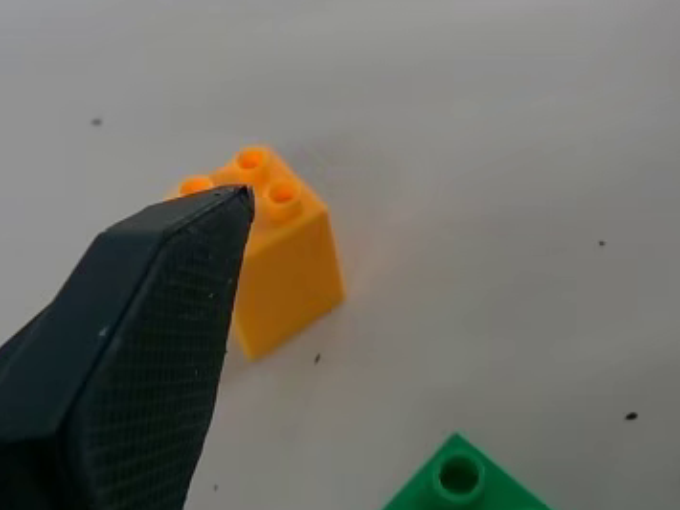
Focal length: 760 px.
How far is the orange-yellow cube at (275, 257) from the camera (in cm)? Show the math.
Real size ≈ 4.8 cm
Edges: (234, 157), (304, 327)
Apparent size = √((304 - 234)² + (327 - 157)²) = 184 px
Distance = focal length · real size / apparent size = 760 · 4.8 / 184 = 19.8 cm
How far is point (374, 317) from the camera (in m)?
0.199
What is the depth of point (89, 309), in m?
0.066
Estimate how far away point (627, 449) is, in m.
0.170
